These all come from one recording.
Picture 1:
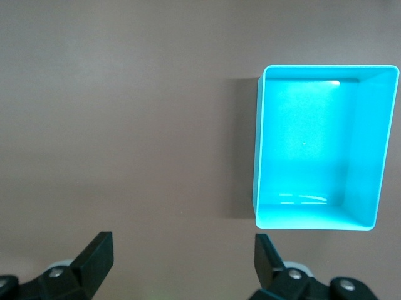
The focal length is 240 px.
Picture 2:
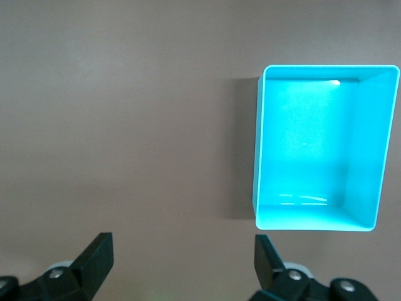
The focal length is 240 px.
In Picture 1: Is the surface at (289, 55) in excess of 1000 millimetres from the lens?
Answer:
Nope.
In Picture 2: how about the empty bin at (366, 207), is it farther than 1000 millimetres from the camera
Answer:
Nope.
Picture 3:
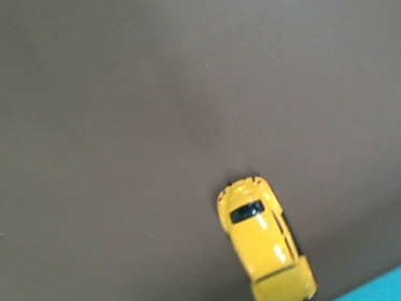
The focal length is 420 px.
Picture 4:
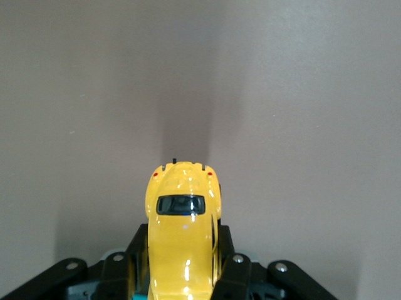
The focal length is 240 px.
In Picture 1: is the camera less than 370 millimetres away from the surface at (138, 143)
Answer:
Nope.
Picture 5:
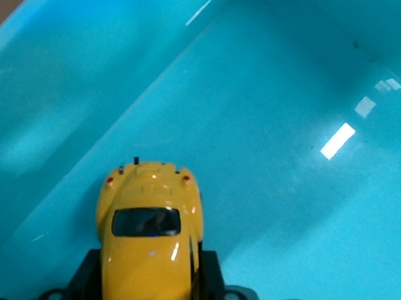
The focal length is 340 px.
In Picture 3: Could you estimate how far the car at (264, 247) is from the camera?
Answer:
303 millimetres.
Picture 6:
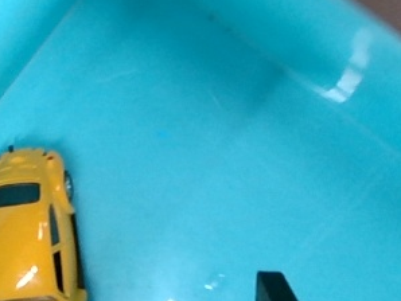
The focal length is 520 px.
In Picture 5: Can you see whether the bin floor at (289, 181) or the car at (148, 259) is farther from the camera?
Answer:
The bin floor.
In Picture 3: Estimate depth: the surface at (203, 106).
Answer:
331 millimetres.
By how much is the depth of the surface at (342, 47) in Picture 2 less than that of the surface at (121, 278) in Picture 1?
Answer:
126 millimetres.
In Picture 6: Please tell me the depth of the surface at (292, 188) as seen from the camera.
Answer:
283 millimetres.
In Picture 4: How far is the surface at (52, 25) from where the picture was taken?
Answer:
258 millimetres.
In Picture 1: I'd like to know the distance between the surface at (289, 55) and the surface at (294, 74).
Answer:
61 millimetres.
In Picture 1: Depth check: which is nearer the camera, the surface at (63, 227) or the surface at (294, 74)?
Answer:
The surface at (294, 74).
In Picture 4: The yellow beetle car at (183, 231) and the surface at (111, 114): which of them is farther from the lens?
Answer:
The surface at (111, 114).
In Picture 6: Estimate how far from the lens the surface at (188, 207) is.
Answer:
281 millimetres.
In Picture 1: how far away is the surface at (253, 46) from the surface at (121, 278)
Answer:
664 millimetres.
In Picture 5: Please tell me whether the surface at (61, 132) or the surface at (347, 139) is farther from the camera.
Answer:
The surface at (347, 139).
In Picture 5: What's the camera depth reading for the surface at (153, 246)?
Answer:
125 millimetres.
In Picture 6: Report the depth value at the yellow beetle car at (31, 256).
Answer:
240 millimetres.
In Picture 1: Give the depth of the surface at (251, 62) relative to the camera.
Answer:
528 millimetres.
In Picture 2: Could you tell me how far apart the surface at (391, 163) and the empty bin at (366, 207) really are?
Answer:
144 millimetres.
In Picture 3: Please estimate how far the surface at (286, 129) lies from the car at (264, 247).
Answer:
92 millimetres.
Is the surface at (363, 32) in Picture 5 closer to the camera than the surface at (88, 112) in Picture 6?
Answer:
Yep.
